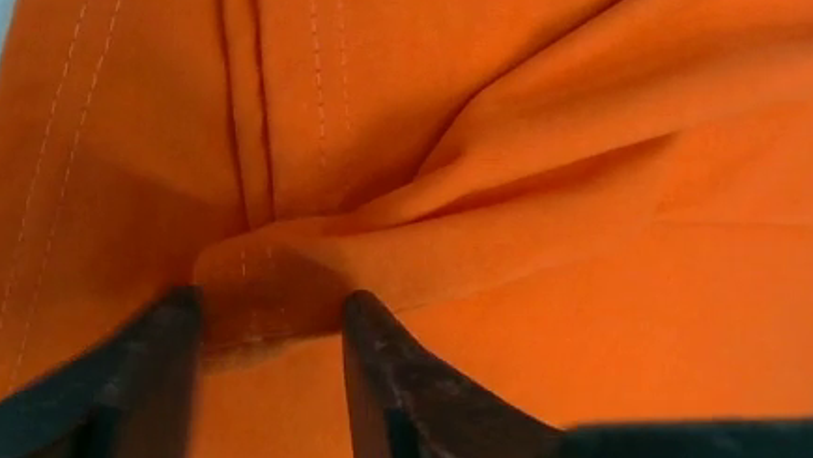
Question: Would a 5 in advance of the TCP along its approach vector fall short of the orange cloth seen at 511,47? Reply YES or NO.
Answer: NO

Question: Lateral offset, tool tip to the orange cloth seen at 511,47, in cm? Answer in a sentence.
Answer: I need to move sideways to line up with the orange cloth seen at 511,47, and the move is 5.4 cm to the right.

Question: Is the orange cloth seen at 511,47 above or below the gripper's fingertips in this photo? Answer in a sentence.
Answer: In the photo, the orange cloth seen at 511,47 is above the gripper's fingertips.

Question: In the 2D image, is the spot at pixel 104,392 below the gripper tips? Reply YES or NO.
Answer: YES.

